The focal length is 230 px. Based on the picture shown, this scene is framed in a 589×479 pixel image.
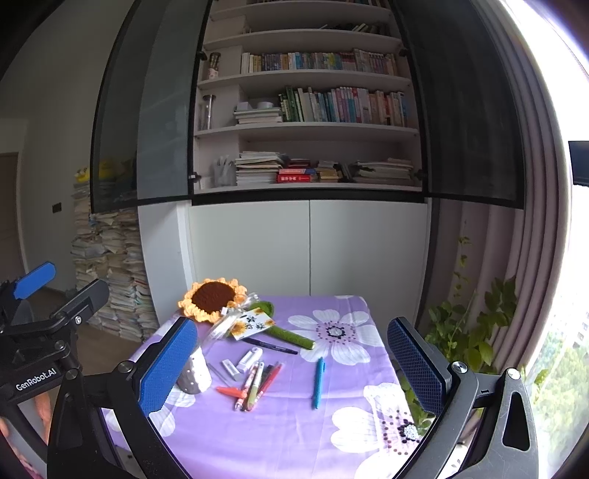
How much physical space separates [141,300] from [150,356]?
1341 mm

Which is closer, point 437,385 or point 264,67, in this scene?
point 437,385

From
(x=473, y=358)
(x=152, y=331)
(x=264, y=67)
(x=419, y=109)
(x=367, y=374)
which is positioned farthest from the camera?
(x=152, y=331)

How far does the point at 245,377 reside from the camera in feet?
1.308

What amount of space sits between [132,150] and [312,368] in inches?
31.73

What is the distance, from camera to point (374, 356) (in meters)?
0.445

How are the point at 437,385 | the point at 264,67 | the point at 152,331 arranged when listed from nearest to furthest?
the point at 437,385 < the point at 264,67 < the point at 152,331

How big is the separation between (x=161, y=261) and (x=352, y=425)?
97.9cm

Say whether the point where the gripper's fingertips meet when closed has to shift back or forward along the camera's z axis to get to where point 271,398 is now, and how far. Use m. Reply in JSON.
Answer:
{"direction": "forward", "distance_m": 0.217}

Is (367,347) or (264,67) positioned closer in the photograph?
(367,347)

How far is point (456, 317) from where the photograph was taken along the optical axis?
1.874 ft

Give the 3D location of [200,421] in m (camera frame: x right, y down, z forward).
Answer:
(-0.154, 0.283, 0.278)

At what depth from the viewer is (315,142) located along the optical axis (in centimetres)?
112.5

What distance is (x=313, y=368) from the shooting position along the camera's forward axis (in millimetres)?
425

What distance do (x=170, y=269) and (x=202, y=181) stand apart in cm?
43.0

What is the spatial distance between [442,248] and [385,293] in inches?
13.37

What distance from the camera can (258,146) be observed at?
3.745 feet

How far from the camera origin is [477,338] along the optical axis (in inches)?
19.06

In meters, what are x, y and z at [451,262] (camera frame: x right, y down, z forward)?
(0.668, 0.044, 0.790)

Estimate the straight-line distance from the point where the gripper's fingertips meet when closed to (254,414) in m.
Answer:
0.305

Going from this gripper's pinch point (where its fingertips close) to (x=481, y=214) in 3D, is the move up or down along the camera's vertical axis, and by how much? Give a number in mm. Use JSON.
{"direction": "up", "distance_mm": 169}

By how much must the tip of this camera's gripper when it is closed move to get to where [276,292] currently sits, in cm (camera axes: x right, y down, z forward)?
(-7.3, 14.4, 86.7)

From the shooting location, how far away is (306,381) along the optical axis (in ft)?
1.275

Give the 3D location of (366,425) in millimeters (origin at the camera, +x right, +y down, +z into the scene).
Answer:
(119, 278, 272)

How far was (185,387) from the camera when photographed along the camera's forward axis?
0.330 meters

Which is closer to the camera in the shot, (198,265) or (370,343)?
(370,343)

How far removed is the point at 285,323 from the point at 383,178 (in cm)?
79.1
